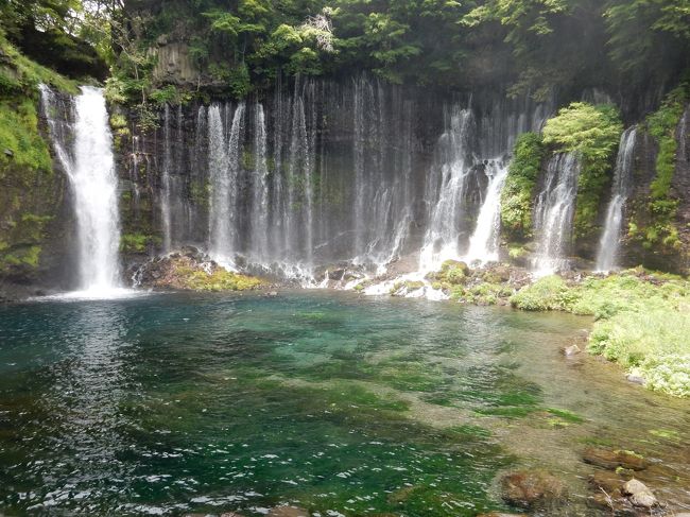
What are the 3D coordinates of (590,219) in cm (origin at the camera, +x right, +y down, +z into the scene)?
(1461, -234, 2556)

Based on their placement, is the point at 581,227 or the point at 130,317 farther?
the point at 581,227

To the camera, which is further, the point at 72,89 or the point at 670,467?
the point at 72,89

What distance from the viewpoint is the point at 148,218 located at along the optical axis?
30781 mm

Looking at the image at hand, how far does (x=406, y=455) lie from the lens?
21.7 feet

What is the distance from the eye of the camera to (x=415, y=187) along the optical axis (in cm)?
3659

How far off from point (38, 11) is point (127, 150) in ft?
32.1

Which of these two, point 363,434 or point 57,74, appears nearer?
point 363,434

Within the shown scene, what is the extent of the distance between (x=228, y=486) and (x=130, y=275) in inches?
1044

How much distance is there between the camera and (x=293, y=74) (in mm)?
34125

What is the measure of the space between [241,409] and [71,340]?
8.67 metres

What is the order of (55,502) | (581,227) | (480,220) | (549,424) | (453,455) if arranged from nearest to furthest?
(55,502) → (453,455) → (549,424) → (581,227) → (480,220)

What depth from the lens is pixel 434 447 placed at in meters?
6.88

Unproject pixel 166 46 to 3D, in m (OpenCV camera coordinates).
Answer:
(-13.59, -16.13, 32.66)

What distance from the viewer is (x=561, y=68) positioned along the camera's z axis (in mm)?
31594

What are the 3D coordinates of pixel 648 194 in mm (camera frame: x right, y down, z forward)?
(16435, -3454, 23312)

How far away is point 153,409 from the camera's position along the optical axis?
27.2 ft

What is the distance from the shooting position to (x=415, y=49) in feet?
108

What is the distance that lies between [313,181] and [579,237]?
66.6 ft

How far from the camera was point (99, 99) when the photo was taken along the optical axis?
1134 inches

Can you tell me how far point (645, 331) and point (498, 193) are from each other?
2081 centimetres

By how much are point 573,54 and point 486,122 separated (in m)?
7.85

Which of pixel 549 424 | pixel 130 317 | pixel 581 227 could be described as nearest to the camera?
pixel 549 424
